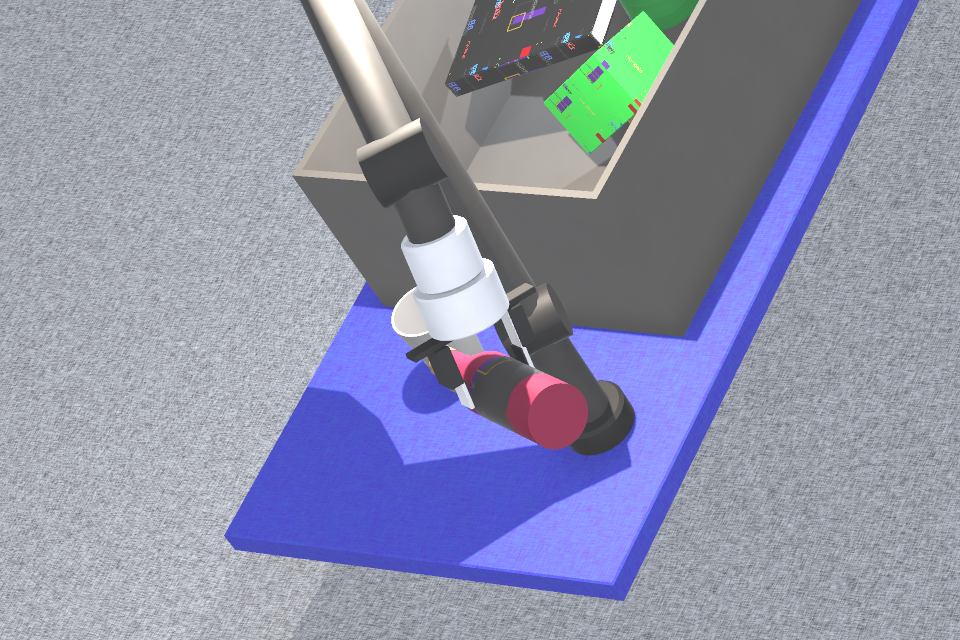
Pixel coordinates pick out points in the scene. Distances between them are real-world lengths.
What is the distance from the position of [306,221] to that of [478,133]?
1.60 m

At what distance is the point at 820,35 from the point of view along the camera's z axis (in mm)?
4138

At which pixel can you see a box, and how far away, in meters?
[611, 83], 4.013 meters

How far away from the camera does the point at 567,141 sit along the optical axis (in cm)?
425.8

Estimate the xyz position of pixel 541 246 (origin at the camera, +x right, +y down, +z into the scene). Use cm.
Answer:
(6.4, -7.6, 395.9)

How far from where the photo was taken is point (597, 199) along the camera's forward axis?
3.84 meters

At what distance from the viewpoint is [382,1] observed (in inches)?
243.11

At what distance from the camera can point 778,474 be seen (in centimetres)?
510.6

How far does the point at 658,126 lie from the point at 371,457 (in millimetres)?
481

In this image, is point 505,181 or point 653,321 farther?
point 505,181

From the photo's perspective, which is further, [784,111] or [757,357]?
[757,357]

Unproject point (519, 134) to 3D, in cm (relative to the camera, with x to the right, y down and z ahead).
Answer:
(4.4, -20.8, 430.3)

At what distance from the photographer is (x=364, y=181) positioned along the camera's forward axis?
4.02 metres

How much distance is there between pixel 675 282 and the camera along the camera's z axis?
3957mm

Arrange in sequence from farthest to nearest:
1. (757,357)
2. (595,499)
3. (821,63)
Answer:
(757,357) → (821,63) → (595,499)

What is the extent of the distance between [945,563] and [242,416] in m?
1.24

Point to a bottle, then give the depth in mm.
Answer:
[523,398], 3381 mm

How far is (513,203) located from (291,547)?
448 mm

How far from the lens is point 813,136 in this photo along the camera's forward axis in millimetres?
4088
